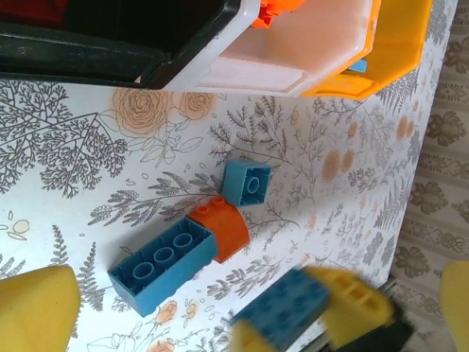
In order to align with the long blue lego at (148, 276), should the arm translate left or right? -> Left.
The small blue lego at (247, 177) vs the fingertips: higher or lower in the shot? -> Higher.
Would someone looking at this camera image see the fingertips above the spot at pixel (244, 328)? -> Yes.
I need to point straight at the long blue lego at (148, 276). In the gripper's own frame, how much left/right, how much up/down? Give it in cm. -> Left by 6.5 cm, then down by 9.7 cm.
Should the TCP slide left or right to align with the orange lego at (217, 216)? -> Left.
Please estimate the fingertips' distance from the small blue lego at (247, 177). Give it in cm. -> About 18.9 cm.
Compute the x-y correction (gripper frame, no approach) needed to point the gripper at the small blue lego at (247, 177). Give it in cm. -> Left by 0.6 cm, then down by 7.3 cm.
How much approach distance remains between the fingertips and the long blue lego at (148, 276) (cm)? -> About 9.6 cm.
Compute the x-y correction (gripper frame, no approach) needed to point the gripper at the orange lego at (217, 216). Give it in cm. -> Left by 2.7 cm, then down by 9.2 cm.
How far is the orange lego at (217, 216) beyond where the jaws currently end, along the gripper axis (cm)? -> About 14.9 cm.
